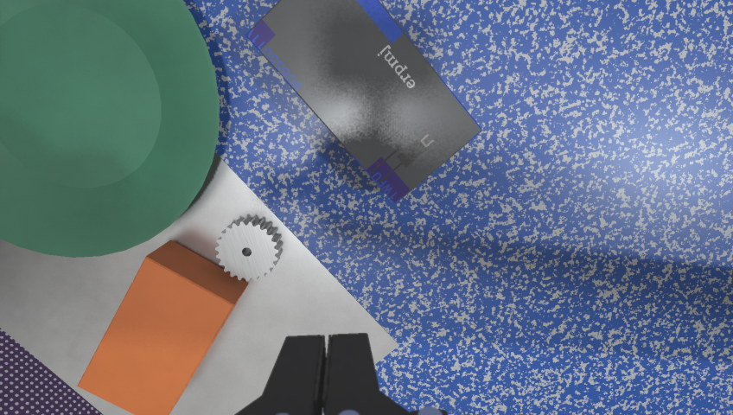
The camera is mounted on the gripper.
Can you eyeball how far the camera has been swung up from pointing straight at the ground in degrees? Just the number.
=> 13
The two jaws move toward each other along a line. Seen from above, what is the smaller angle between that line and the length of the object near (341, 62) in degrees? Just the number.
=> 51
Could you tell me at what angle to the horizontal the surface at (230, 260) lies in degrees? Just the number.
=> 0
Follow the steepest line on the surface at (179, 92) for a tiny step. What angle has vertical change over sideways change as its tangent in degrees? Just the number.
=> 23
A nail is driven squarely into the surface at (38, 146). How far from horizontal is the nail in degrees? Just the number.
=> 90
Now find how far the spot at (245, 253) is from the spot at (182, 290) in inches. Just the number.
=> 1.7
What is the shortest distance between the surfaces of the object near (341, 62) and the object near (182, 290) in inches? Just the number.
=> 4.6
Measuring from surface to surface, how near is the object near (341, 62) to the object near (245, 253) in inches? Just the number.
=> 2.9
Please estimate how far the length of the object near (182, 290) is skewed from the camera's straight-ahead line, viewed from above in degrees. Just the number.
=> 32
